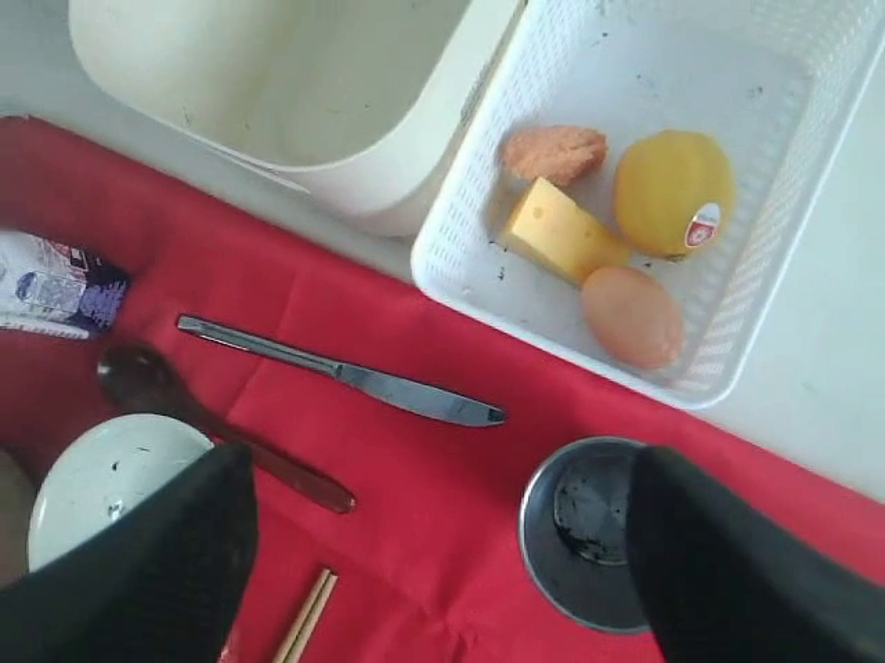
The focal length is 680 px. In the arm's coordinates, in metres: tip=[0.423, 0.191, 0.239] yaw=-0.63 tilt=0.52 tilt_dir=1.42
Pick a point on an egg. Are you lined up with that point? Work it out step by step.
Egg: at (631, 314)
Where the gripper would land: (549, 410)
Error right in the image ≈ 0.041 m
Error up in the image ≈ 0.050 m
Image right, in the arm's axes = (cos(yaw), sin(yaw)) = (cos(-0.63), sin(-0.63)) = (0.808, -0.589)
Image up, in the arm's axes = (-sin(yaw), cos(yaw)) = (0.589, 0.808)
Move = error right * image right + error up * image up = 0.041 * (0.808, -0.589) + 0.050 * (0.589, 0.808) = (0.063, 0.016) m
Goal = tip + move = (0.423, 0.191) + (0.063, 0.016) = (0.486, 0.207) m
Length of the move = sqrt(0.063^2 + 0.016^2) = 0.065 m
Lined up (within 0.02 m)? 0.065 >= 0.02, so no
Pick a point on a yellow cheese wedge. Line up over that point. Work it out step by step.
Yellow cheese wedge: at (548, 228)
Where the gripper would land: (549, 410)
Error right in the image ≈ 0.001 m
Error up in the image ≈ 0.094 m
Image right, in the arm's axes = (cos(yaw), sin(yaw)) = (cos(-0.63), sin(-0.63)) = (0.808, -0.589)
Image up, in the arm's axes = (-sin(yaw), cos(yaw)) = (0.589, 0.808)
Move = error right * image right + error up * image up = 0.001 * (0.808, -0.589) + 0.094 * (0.589, 0.808) = (0.056, 0.075) m
Goal = tip + move = (0.423, 0.191) + (0.056, 0.075) = (0.479, 0.266) m
Length of the move = sqrt(0.056^2 + 0.075^2) = 0.094 m
Already lined up (within 0.02 m)? 0.094 >= 0.02, so no
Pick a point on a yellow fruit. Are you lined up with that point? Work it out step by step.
Yellow fruit: at (674, 180)
Where the gripper would land: (549, 410)
Error right in the image ≈ 0.061 m
Error up in the image ≈ 0.111 m
Image right, in the arm's axes = (cos(yaw), sin(yaw)) = (cos(-0.63), sin(-0.63)) = (0.808, -0.589)
Image up, in the arm's axes = (-sin(yaw), cos(yaw)) = (0.589, 0.808)
Move = error right * image right + error up * image up = 0.061 * (0.808, -0.589) + 0.111 * (0.589, 0.808) = (0.115, 0.054) m
Goal = tip + move = (0.423, 0.191) + (0.115, 0.054) = (0.538, 0.245) m
Length of the move = sqrt(0.115^2 + 0.054^2) = 0.127 m
Lined up (within 0.02 m)? 0.127 >= 0.02, so no
